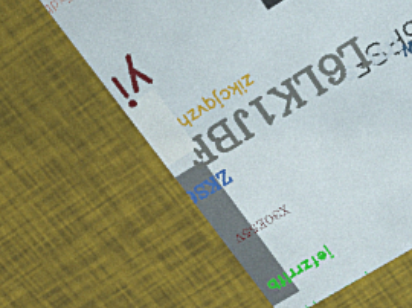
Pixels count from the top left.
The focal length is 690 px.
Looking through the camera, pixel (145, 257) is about 29 centimetres away.
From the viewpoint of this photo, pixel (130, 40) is 26 centimetres away.
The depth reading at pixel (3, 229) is 29 centimetres.
